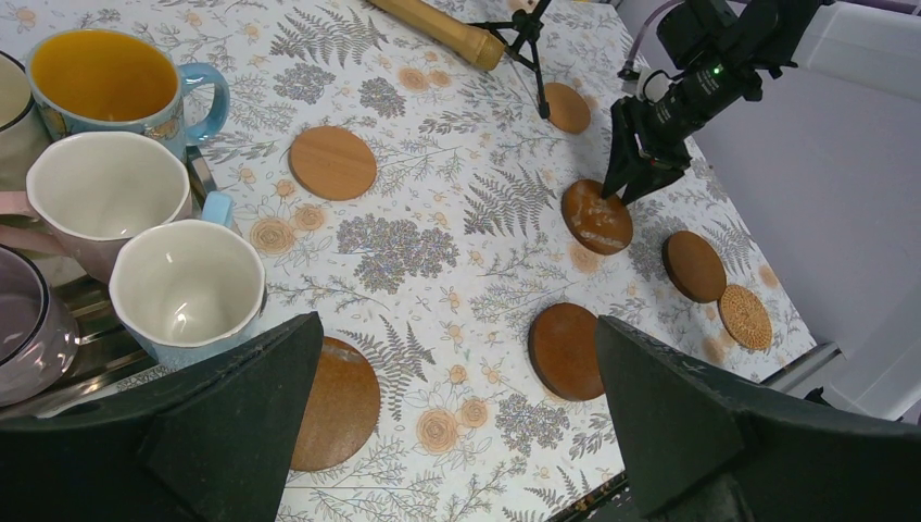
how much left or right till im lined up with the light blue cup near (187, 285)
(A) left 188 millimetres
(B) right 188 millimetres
A
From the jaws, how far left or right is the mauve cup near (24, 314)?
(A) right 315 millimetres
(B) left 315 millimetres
B
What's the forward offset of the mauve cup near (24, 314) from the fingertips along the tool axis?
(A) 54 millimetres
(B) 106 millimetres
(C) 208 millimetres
B
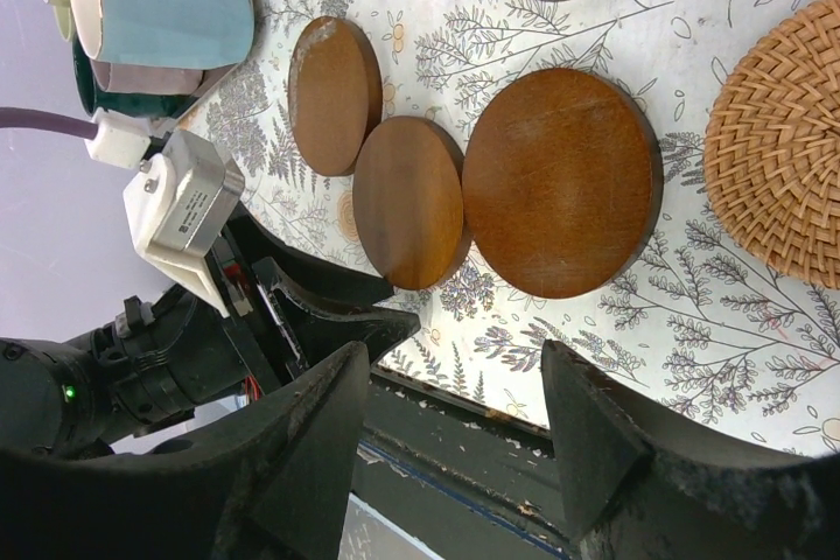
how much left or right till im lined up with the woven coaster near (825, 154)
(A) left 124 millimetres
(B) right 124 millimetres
B
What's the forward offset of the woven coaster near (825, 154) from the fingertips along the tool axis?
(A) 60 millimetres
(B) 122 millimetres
A
